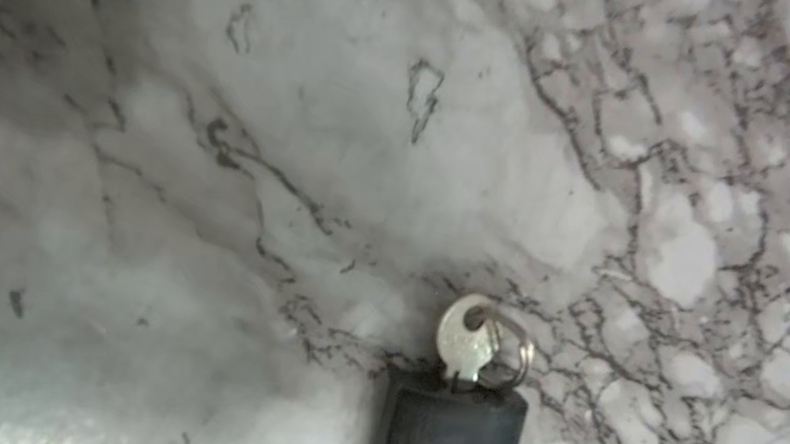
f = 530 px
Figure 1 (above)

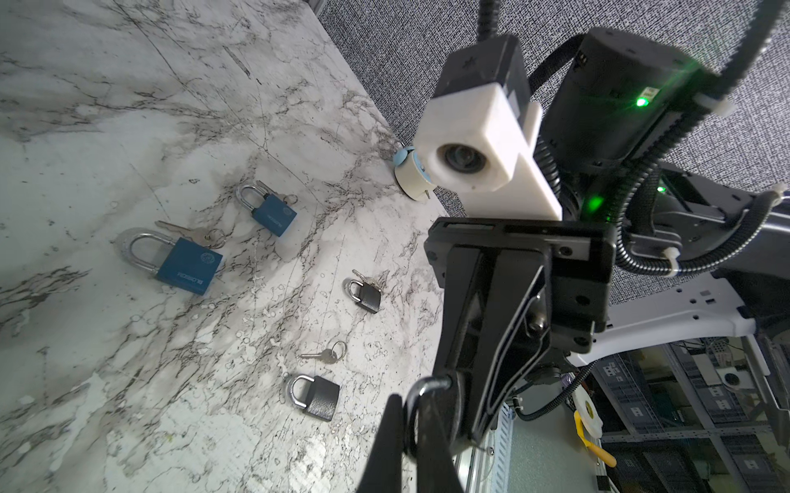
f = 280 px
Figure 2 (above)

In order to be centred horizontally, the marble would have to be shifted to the right.
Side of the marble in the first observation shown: right.
